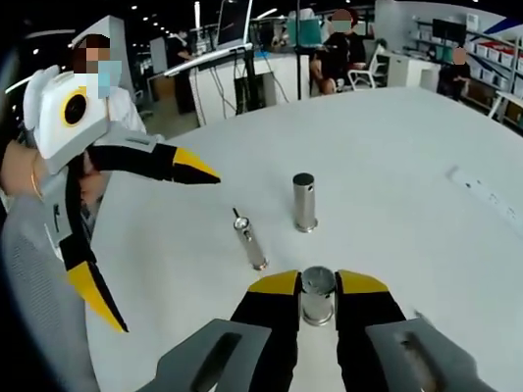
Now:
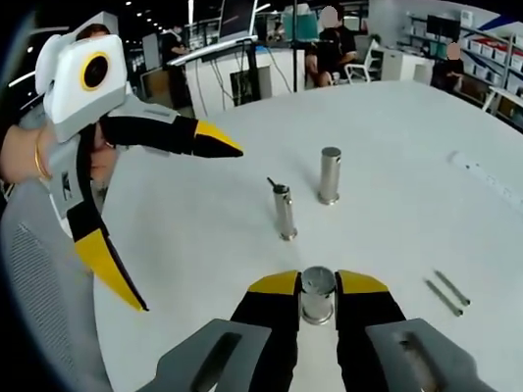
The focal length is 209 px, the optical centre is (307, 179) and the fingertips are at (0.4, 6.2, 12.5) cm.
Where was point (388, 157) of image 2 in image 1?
[378, 176]
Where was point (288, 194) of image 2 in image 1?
[249, 229]
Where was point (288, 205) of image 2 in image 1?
[250, 240]
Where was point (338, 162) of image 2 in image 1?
[310, 190]
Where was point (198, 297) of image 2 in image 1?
[181, 316]
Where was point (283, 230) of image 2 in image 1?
[252, 261]
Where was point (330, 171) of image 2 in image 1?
[303, 201]
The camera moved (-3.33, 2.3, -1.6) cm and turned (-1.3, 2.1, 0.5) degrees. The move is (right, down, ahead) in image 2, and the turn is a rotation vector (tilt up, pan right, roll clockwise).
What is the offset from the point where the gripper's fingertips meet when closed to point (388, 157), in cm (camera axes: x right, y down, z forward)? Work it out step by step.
Match in image 1: (378, 176)
Lens distortion: too large to triangulate
Depth by eye ≈ 31.3 cm
Right of the camera ≈ 12.8 cm
Down from the camera ≈ -3.5 cm
Offset = (right, down, depth) - fingertips = (12.8, -3.5, 31.3) - (0.4, 6.2, 12.5) = (12.4, -9.7, 18.8) cm
Between the fingers? no
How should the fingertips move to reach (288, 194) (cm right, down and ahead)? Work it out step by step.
Match in image 1: (249, 229)
Lens distortion: small
Corrected for the turn = (249, 229) rotated by (1.3, -2.1, -0.5) degrees = (241, 225)
Parallax in x = 241 - 288 = -47 px
Pixels from centre = 241 - 307 = -66 px
Depth = (focal length · move right - pixels from centre · move ahead) / parallax = (209 · (-3.33) - (-66) · (-1.6)) / (-47) = (-695.97 - 105.6) / (-47) = -801.57 / (-47) = 17.1 cm
Right of the camera = (x - centre x) · depth / focal length = (288 - 307) · 17.1 / 209 = -1.6 cm
Down from the camera = (y - centre y) · depth / focal length = (194 - 179) · 17.1 / 209 = 1.2 cm
Offset = (right, down, depth) - fingertips = (-1.6, 1.2, 17.1) - (0.4, 6.2, 12.5) = (-2.0, -5.0, 4.6) cm
Between the fingers? no
